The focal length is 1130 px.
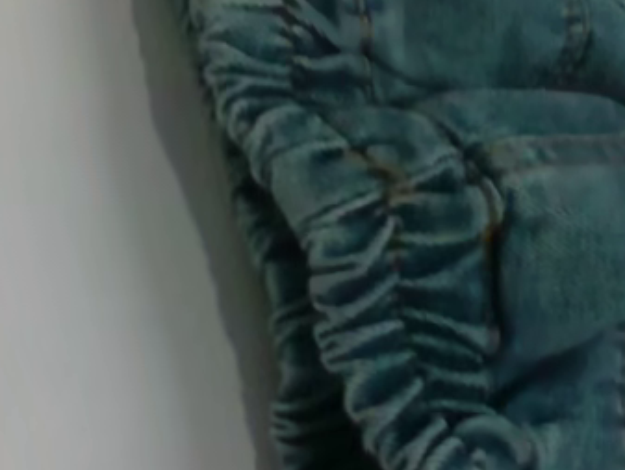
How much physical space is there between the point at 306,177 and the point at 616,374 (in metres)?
0.095

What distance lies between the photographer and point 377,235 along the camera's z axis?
8.03 inches

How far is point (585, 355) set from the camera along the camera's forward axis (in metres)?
0.244

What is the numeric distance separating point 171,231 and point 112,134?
0.071 feet

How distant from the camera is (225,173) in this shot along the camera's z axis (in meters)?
0.226

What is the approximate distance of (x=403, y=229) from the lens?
8.12 inches

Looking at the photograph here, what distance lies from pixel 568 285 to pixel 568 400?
0.093 feet

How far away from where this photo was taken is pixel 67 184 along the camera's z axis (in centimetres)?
20.4

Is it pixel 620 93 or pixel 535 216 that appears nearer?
pixel 535 216

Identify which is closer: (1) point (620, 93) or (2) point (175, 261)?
(2) point (175, 261)

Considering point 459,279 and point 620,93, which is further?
point 620,93

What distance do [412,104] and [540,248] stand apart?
3.9 cm

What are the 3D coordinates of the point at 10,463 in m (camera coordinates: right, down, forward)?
(-0.048, 0.036, 0.183)

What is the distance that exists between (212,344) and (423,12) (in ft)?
0.279

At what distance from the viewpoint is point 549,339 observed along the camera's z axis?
22.7cm

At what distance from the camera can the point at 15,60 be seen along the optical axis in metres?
0.205

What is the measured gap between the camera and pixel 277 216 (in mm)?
215

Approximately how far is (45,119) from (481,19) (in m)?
0.099

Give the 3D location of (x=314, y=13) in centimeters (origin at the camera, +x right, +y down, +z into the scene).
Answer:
(0.0, -4.5, 22.7)

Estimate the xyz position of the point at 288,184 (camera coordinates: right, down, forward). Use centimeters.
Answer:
(-0.4, -0.9, 20.2)

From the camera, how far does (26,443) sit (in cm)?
18.5
